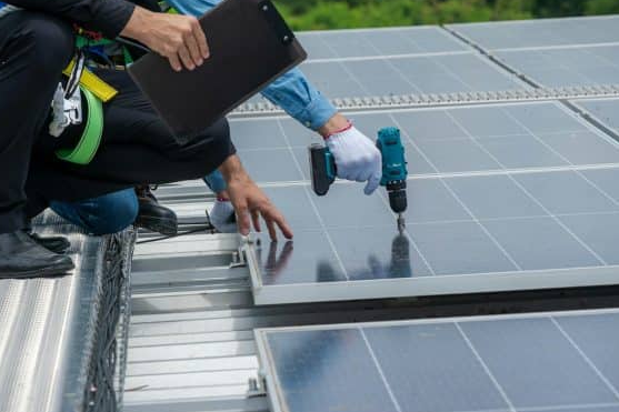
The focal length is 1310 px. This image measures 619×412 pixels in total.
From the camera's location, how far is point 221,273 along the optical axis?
5.40 meters

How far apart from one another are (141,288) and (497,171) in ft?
6.13

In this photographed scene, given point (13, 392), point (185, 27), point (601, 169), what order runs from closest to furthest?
point (13, 392) < point (185, 27) < point (601, 169)

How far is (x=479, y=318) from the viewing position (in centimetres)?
459

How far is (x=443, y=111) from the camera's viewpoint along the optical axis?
7.55 meters

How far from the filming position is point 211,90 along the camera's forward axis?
16.3ft

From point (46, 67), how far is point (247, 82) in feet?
2.44

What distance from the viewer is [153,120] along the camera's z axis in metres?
5.44

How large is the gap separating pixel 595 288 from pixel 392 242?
82 cm

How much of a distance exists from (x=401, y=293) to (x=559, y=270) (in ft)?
1.98

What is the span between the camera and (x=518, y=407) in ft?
12.8

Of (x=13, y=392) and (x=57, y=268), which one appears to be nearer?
(x=13, y=392)

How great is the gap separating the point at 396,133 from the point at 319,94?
36cm

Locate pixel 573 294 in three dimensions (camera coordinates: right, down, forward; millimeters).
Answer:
(1025, 345, 5075)

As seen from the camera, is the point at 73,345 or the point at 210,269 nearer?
the point at 73,345

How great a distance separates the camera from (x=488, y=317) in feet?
15.1

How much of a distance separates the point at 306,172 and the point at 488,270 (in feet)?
5.26

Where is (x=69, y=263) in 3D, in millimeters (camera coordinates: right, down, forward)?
(-922, 221, 5084)

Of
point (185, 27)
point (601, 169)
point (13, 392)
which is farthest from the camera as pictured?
point (601, 169)

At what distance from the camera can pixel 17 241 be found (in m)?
5.09

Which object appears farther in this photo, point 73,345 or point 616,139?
point 616,139

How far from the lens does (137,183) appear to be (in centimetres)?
557

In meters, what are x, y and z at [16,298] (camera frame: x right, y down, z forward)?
(-1.07, 0.34, 4.84)
